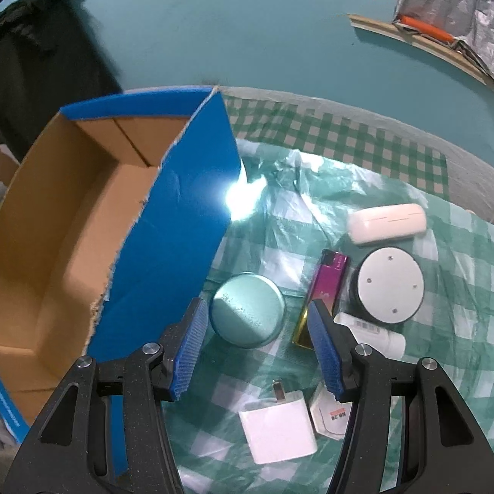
Q: What is the depth value of the teal tin seen at 247,308? In cm, please. Digits only.
A: 12.2
Q: I'm curious how wide the teal tin seen at 247,308 is. In cm, please. Digits only.
A: 4.1
